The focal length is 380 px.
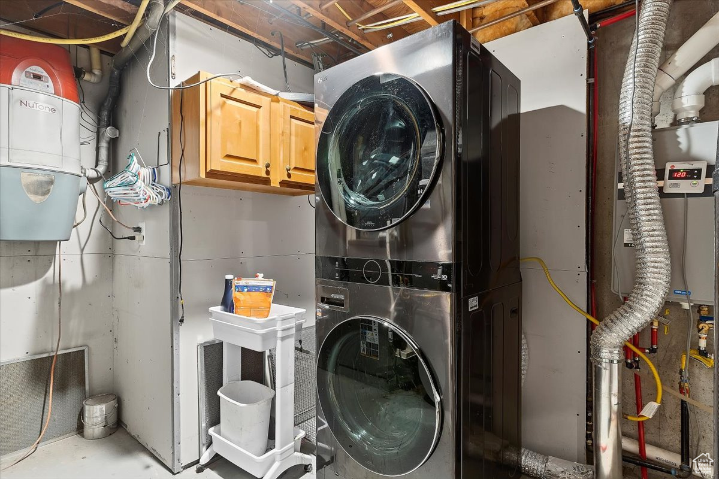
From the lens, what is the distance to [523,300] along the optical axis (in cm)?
210

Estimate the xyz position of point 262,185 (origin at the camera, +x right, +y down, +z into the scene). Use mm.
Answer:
(-601, -335, 2361)

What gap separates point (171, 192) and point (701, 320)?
2.73 meters

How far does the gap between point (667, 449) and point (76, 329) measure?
353 cm

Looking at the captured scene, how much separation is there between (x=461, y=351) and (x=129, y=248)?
7.59 ft

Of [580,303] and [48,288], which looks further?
[48,288]

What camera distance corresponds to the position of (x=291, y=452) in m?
2.21

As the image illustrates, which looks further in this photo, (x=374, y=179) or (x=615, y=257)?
(x=615, y=257)

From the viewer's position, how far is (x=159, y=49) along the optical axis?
2299 mm

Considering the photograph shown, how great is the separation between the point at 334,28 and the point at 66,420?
3.16 meters

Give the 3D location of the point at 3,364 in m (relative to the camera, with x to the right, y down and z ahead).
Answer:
(-2.19, 0.77, 2.35)

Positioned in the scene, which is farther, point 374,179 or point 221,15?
point 221,15

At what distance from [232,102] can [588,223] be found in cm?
199

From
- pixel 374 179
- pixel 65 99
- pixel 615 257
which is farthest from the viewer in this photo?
pixel 65 99

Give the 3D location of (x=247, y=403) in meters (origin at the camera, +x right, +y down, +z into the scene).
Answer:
(-0.67, 0.98, 2.29)

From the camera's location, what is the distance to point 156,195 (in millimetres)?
2189

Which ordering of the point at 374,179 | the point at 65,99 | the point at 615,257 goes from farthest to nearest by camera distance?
the point at 65,99
the point at 615,257
the point at 374,179

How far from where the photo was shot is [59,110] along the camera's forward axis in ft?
7.05

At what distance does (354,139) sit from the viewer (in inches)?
63.1

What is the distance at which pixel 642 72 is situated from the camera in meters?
1.62

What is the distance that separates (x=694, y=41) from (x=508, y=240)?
3.82 feet

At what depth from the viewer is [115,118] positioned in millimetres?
2717

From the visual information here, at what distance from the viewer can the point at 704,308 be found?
168 cm
